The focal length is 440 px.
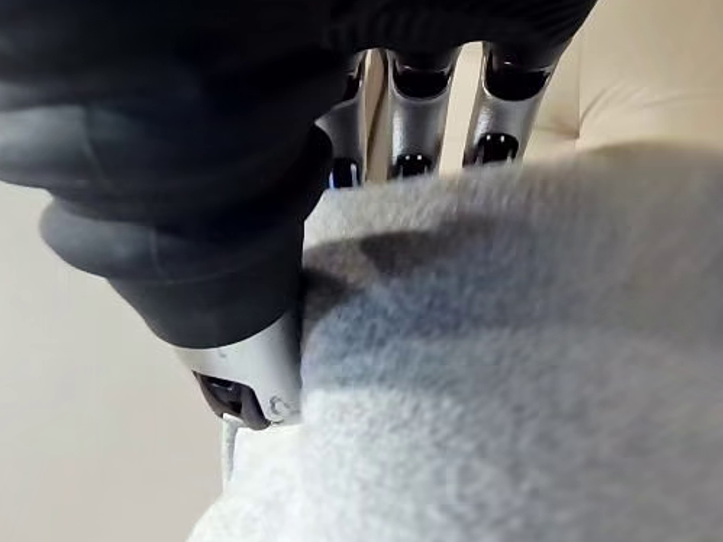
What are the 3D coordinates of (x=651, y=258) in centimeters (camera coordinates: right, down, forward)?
(6.8, -0.3, 10.5)

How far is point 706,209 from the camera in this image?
0.102 meters

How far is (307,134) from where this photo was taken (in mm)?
62

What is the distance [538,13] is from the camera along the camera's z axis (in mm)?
69

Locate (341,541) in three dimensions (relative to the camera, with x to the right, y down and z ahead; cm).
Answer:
(-0.3, 3.8, 6.2)

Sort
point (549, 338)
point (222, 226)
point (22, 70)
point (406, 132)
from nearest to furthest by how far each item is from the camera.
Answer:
point (22, 70), point (222, 226), point (549, 338), point (406, 132)

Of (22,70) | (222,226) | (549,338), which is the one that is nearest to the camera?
(22,70)

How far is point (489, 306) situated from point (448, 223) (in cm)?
2.1

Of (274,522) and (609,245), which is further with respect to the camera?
(609,245)

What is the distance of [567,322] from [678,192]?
4.3 cm

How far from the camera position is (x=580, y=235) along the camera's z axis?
0.096m

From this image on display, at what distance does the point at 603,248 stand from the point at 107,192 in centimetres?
10.0

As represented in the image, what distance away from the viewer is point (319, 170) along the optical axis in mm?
69

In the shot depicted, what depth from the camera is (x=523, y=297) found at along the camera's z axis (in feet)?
0.321

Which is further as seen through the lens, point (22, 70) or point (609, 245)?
point (609, 245)

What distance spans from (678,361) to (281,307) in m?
0.085

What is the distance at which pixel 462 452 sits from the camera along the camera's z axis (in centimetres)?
6.5

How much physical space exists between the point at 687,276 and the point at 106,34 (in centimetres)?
12.3

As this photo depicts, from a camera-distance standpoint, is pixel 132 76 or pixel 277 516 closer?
pixel 132 76

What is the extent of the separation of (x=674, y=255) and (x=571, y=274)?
24 millimetres

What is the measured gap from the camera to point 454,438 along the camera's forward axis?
67 millimetres

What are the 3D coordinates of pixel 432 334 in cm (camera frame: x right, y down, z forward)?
(1.4, 1.2, 8.7)

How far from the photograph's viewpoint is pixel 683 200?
104 millimetres
